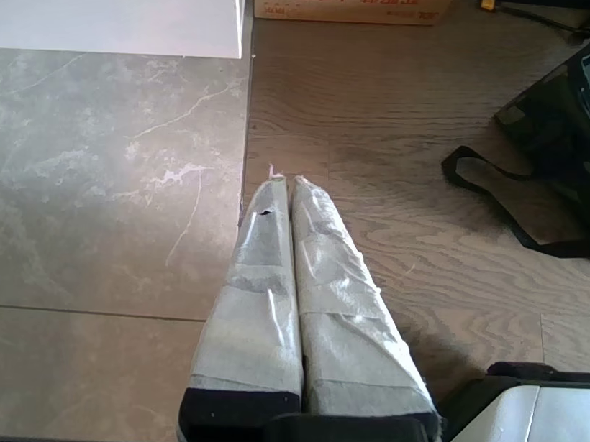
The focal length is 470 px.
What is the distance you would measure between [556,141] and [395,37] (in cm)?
30.0

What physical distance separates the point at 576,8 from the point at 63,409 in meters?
1.016

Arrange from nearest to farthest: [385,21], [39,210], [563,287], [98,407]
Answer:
[98,407], [39,210], [563,287], [385,21]

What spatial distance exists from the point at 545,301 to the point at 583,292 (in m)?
0.059

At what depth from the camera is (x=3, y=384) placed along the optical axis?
23.86 inches

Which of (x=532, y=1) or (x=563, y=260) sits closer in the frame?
(x=563, y=260)

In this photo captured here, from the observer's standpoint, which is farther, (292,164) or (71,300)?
(292,164)

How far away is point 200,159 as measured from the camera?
71.1 cm

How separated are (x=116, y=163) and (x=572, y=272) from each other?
2.297ft

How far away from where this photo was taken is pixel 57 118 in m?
0.704

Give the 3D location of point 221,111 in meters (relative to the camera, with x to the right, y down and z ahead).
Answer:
(-0.119, -0.176, 0.732)

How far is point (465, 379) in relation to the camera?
2.227 feet

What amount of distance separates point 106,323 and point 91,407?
11.4 cm

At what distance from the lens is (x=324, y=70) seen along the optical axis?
0.765m

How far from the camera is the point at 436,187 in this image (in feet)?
2.413

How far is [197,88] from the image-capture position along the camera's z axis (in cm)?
73.7

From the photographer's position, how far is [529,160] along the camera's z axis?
29.06 inches

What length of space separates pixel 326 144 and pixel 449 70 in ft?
0.795

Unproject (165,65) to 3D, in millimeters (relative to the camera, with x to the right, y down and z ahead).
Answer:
(-213, -257, 743)

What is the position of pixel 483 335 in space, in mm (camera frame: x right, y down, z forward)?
(265, 162, 692)

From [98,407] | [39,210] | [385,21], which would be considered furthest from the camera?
[385,21]

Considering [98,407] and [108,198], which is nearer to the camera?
[98,407]

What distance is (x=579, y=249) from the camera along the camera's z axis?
0.706 m
